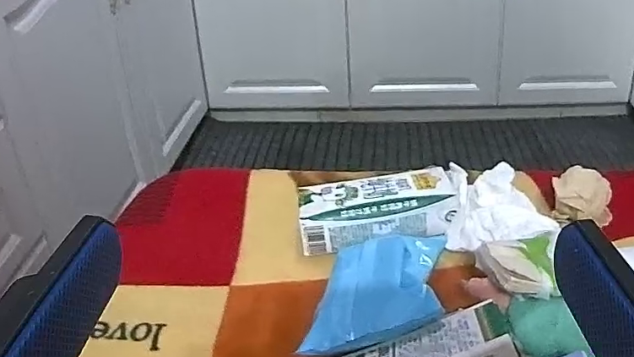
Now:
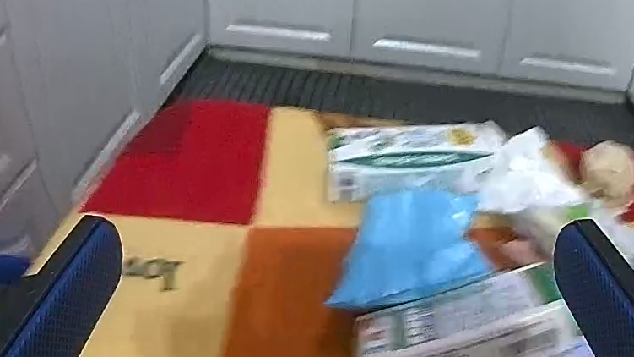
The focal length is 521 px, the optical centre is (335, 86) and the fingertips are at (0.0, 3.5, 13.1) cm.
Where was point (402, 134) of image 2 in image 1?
[366, 185]
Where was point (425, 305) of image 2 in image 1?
[384, 348]
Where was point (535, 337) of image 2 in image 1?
out of view
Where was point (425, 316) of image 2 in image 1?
out of view
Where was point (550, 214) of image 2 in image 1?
[508, 249]
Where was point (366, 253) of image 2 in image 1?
[333, 302]
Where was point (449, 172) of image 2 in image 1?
[413, 217]
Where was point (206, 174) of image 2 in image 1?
[188, 240]
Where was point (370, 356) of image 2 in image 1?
out of view
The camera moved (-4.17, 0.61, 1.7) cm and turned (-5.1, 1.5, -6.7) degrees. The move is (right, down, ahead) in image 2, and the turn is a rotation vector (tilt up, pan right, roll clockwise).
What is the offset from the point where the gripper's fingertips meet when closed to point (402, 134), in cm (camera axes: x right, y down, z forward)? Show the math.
In image 1: (366, 185)
Lens distortion: small
With the camera's turn undone = (366, 185) rotated by (5.1, -1.5, 6.7) degrees = (343, 140)
Parallax in x = 343 - 402 = -59 px
Pixels from centre = 343 - 335 = 8 px
Depth = (focal length · move right - pixels from centre · move ahead) / parallax = (521 · (-4.17) - 8 · 1.7) / (-59) = (-2172.57 - 13.6) / (-59) = -2186.17 / (-59) = 37.1 cm
Right of the camera = (x - centre x) · depth / focal length = (402 - 335) · 37.1 / 521 = 4.8 cm
Down from the camera = (y - centre y) · depth / focal length = (134 - 86) · 37.1 / 521 = 3.4 cm
From the fingertips = (right, down, depth) - fingertips = (4.8, 3.4, 37.1) - (0.0, 3.5, 13.1) = (4.8, -0.1, 24.0) cm
Would closing now pinch that exact spot? no
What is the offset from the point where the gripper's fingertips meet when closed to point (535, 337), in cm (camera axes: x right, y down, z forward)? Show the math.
In image 1: out of view, so can't triangulate
Depth by eye ≈ 20.2 cm
Right of the camera ≈ 9.0 cm
Down from the camera ≈ 11.3 cm
From the fingertips = (right, down, depth) - fingertips = (9.0, 11.3, 20.2) - (0.0, 3.5, 13.1) = (9.0, 7.8, 7.1) cm
Would closing now pinch that exact spot? no
